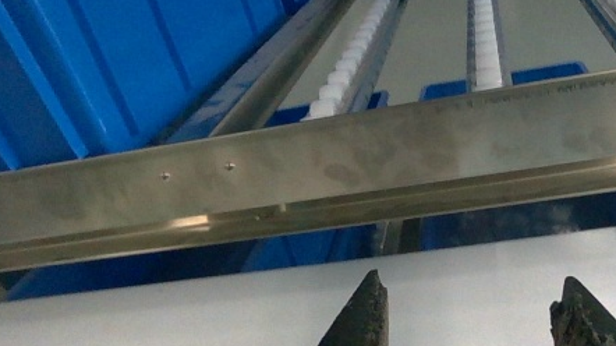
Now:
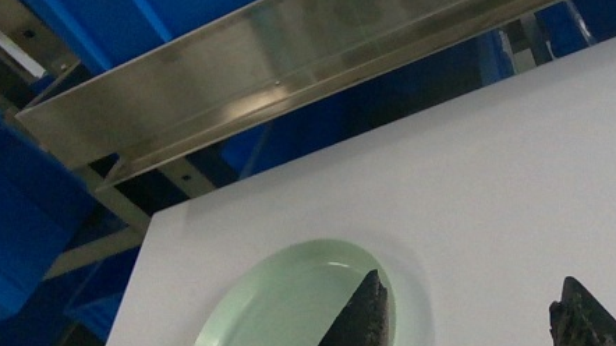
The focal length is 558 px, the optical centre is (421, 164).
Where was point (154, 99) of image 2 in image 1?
out of view
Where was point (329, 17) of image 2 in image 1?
[92, 196]
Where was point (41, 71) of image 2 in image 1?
out of view
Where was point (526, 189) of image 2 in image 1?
out of view
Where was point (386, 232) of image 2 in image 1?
out of view
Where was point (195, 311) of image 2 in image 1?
out of view
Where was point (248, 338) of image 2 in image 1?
out of view
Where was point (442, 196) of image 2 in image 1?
out of view
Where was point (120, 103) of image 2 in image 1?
out of view
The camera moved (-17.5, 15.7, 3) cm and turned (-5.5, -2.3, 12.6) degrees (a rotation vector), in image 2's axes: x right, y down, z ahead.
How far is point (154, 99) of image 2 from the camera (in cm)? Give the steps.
In image 1: out of view, so can't triangulate
Depth ≈ 49.5 cm
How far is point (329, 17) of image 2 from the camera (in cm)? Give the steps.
In image 1: (92, 196)
Lens distortion: small
Without the rotation = (92, 196) rotated by (5.5, 2.3, -12.6) degrees = (132, 209)
Disparity in x = 132 − 329 = -197 px
Pixels from centre = 132 − 421 = -289 px
Depth = (focal length × move right − pixels from centre × move ahead) ÷ disparity = (558 × (-17.5) − (-289) × 3) ÷ (-197) = (-9765 − (-867)) ÷ (-197) = -8898 ÷ (-197) = 45.2 cm
